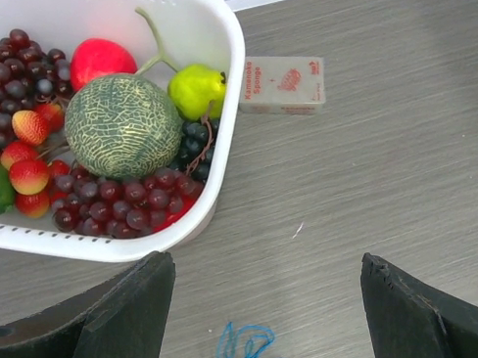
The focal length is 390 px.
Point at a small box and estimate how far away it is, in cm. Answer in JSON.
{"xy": [284, 85], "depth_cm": 48.9}
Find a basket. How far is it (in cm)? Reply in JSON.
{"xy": [62, 12], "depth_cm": 43.0}
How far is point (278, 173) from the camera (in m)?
0.49
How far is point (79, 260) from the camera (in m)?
0.46
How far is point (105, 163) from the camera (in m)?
0.39
